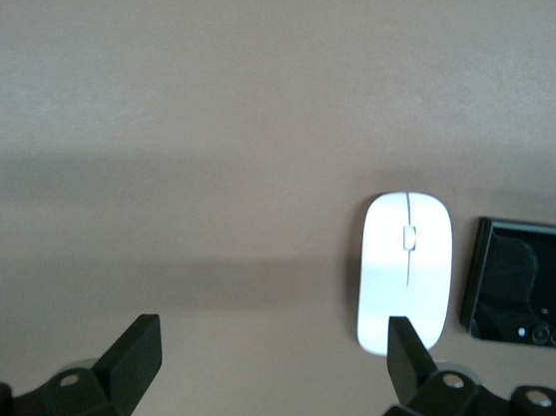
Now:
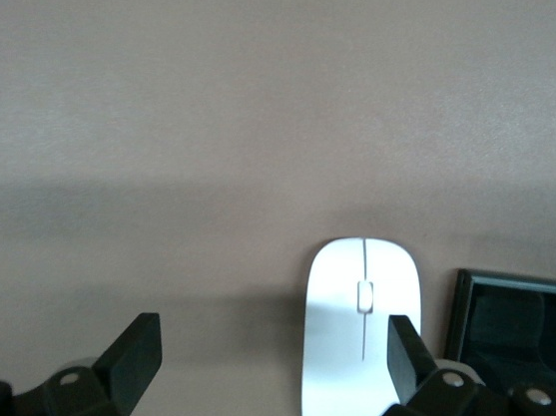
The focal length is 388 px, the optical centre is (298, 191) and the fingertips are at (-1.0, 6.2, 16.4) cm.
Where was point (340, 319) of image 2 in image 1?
[390, 257]
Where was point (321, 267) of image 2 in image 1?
[374, 216]
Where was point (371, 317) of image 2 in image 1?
[414, 253]
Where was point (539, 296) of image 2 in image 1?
[543, 237]
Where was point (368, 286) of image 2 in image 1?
[412, 230]
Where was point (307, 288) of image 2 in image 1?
[363, 234]
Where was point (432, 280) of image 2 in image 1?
[459, 226]
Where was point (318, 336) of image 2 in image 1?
[372, 272]
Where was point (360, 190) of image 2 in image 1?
[403, 154]
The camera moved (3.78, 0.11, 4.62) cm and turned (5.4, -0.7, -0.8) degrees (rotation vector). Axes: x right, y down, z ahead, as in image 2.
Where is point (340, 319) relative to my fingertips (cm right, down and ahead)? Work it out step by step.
Match in image 1: (390, 257)
Lens distortion: small
Without the rotation = (390, 257) rotated by (-5.4, 0.7, 0.8) degrees = (396, 297)
Shift in x = 396 − 340 = 56 px
Pixels from centre = 396 − 298 = 98 px
Depth = (focal length × move right − pixels from centre × move ahead) / shift = (388 × 3.78 − 98 × 4.62) / 56 = (1466.64 − 452.76) / 56 = 1013.88 / 56 = 18.1 cm
Right of the camera = (x − centre x) × depth / focal length = (340 − 298) × 18.1 / 388 = 2.0 cm
Down from the camera = (y − centre y) × depth / focal length = (319 − 191) × 18.1 / 388 = 6.0 cm
Offset = (right, down, depth) − fingertips = (2.0, 6.0, 18.1) − (-1.0, 6.2, 16.4) = (3.0, -0.2, 1.7) cm
Between the fingers? no
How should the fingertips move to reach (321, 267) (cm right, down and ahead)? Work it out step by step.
Match in image 1: (374, 216)
Lens distortion: small
Without the rotation = (374, 216) rotated by (-5.4, 0.7, 0.8) degrees = (379, 254)
Shift in x = 379 − 321 = 58 px
Pixels from centre = 379 − 298 = 81 px
Depth = (focal length × move right − pixels from centre × move ahead) / shift = (388 × 3.78 − 81 × 4.62) / 58 = (1466.64 − 374.22) / 58 = 1092.42 / 58 = 18.8 cm
Right of the camera = (x − centre x) × depth / focal length = (321 − 298) × 18.8 / 388 = 1.1 cm
Down from the camera = (y − centre y) × depth / focal length = (267 − 191) × 18.8 / 388 = 3.7 cm
Offset = (right, down, depth) − fingertips = (1.1, 3.7, 18.8) − (-1.0, 6.2, 16.4) = (2.1, -2.5, 2.4) cm
Between the fingers? no
